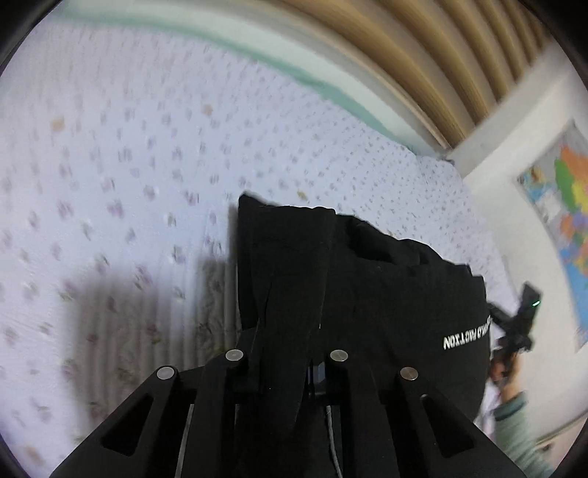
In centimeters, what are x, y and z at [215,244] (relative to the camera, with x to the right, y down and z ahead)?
(-6.7, -0.5, 19.7)

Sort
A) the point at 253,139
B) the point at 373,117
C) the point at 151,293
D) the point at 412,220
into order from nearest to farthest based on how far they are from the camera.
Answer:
the point at 151,293, the point at 253,139, the point at 412,220, the point at 373,117

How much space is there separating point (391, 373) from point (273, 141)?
35.3cm

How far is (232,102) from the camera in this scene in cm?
32.8

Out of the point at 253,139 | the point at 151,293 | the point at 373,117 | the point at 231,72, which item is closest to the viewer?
the point at 151,293

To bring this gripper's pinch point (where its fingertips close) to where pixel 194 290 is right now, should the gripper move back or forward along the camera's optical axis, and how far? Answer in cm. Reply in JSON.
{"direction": "forward", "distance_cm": 3.5}

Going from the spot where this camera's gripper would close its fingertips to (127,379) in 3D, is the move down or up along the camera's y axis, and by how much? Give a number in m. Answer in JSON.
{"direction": "down", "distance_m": 0.053}

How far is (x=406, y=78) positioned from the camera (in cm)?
55.6

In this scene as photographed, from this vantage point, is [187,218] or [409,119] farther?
[409,119]

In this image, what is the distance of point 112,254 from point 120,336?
62mm

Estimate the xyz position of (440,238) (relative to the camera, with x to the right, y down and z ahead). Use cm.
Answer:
(47.7, -3.8, 60.5)

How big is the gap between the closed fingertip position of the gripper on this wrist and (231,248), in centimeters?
9.9

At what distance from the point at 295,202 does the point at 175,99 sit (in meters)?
0.245

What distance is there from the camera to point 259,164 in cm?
28.7

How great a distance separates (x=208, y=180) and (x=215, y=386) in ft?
0.697

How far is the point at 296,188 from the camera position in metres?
0.310

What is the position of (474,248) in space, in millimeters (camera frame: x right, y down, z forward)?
(665, -6, 616)

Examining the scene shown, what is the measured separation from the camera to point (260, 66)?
45.8 centimetres

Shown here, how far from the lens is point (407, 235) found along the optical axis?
0.466 m

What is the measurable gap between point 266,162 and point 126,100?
23.4 centimetres

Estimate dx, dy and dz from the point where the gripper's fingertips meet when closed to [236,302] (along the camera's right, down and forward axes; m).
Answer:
(-0.046, 0.009, 0.054)

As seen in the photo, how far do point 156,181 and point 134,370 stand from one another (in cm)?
16.8

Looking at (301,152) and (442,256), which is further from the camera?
(442,256)

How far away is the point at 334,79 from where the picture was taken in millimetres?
591

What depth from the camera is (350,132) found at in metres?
0.560

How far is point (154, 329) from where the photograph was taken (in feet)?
0.437

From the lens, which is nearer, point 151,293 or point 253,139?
point 151,293
